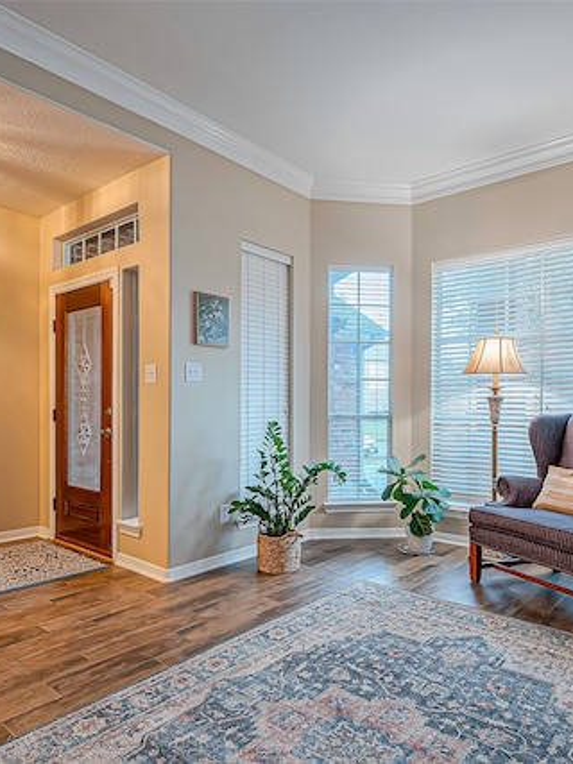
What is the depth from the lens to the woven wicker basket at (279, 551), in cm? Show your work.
Opposite edges: (256, 553), (301, 553)
Real size across the view ≈ 29.5 cm
Size in the image = 301 − 256 = 45 px
Focal length ≈ 540 px
Depth = focal length × real size ÷ size in the image = 540 × 29.5 ÷ 45 = 354.0 cm
